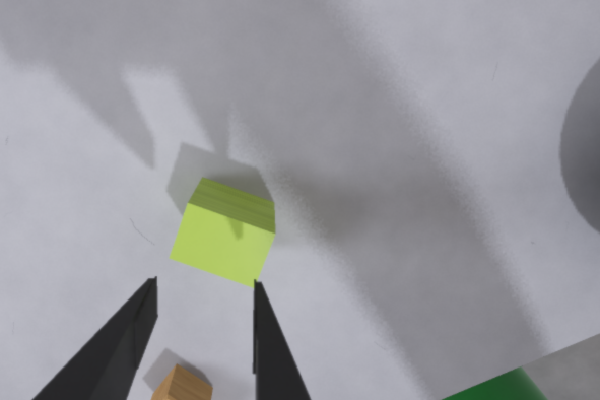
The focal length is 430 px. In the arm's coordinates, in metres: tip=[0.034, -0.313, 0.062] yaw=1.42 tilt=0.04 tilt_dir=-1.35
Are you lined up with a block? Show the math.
Block: at (225, 232)
Going straight down, the gripper lands at: (217, 254)
Gap right in the picture ≈ 0.004 m
Gap up in the picture ≈ 0.011 m
Picture right, in the arm's axes = (cos(yaw), sin(yaw)) = (cos(1.42), sin(1.42)) = (0.150, 0.989)
Picture up, in the arm's axes = (-sin(yaw), cos(yaw)) = (-0.989, 0.150)
Move = gap right × picture right + gap up × picture up = 0.004 × (0.150, 0.989) + 0.011 × (-0.989, 0.150) = (-0.010, 0.006) m
Target = tip + move = (0.034, -0.313) + (-0.010, 0.006) = (0.024, -0.307) m
Distance to move = √((-0.010)² + 0.006²) = 0.012 m
Lined up (within 0.02 m)? 0.012 < 0.02, so yes
